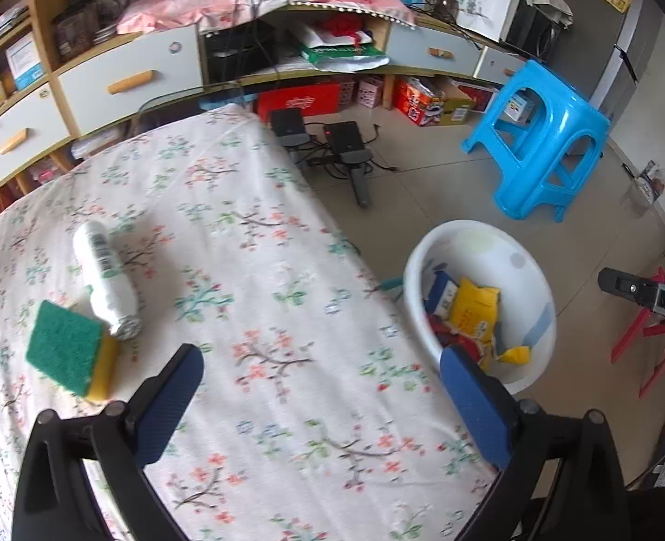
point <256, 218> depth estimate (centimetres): 25
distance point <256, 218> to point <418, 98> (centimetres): 94
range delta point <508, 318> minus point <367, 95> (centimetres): -61
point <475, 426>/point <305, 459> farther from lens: point <305, 459>
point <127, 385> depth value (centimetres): 16
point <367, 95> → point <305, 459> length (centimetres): 111
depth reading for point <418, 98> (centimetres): 88
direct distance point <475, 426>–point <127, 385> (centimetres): 22
